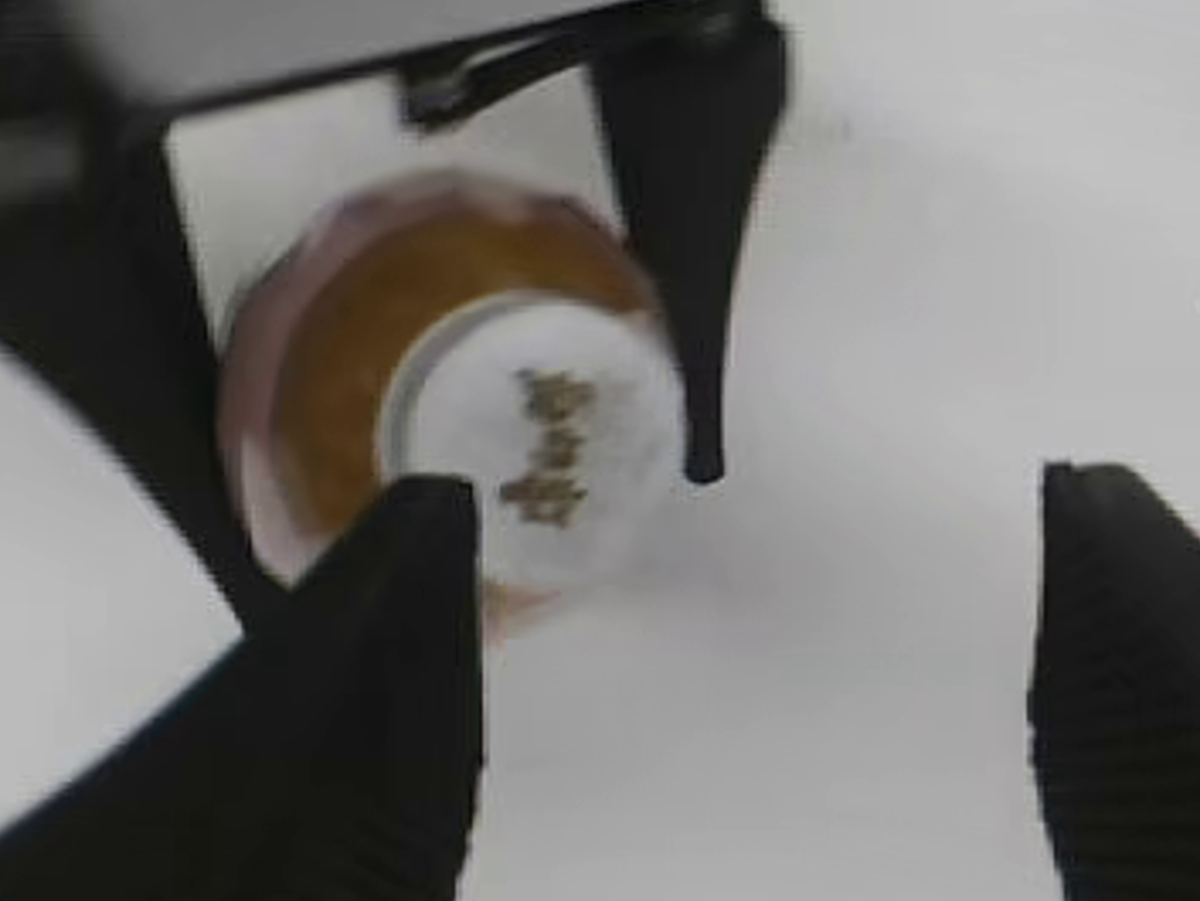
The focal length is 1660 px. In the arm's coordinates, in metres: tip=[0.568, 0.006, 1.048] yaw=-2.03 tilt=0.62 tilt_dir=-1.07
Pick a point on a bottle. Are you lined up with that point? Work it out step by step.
Bottle: pixel (355, 351)
Going straight down, the gripper lands at: (541, 531)
Gap right in the picture ≈ -0.013 m
Gap up in the picture ≈ 0.019 m
Picture right, in the arm's axes = (cos(yaw), sin(yaw)) = (cos(-2.03), sin(-2.03)) = (-0.443, -0.896)
Picture up, in the arm's axes = (-sin(yaw), cos(yaw)) = (0.896, -0.443)
Move = gap right * picture right + gap up * picture up = -0.013 * (-0.443, -0.896) + 0.019 * (0.896, -0.443) = (0.023, 0.003) m
Target = tip + move = (0.568, 0.006) + (0.023, 0.003) = (0.591, 0.009) m
Length of the move = sqrt(0.023^2 + 0.003^2) = 0.023 m
Lined up (within 0.02 m)? 0.023 >= 0.02, so no
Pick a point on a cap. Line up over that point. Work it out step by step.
Cap: pixel (545, 447)
Going straight down, the gripper lands at: (541, 531)
Gap right in the picture ≈ 0.000 m
Gap up in the picture ≈ 0.009 m
Picture right, in the arm's axes = (cos(yaw), sin(yaw)) = (cos(-2.03), sin(-2.03)) = (-0.443, -0.896)
Picture up, in the arm's axes = (-sin(yaw), cos(yaw)) = (0.896, -0.443)
Move = gap right * picture right + gap up * picture up = 0.000 * (-0.443, -0.896) + 0.009 * (0.896, -0.443) = (0.008, -0.004) m
Target = tip + move = (0.568, 0.006) + (0.008, -0.004) = (0.576, 0.002) m
Length of the move = sqrt(0.008^2 + (-0.004)^2) = 0.009 m
Lined up before moving (within 0.02 m)? 0.009 < 0.02, so yes
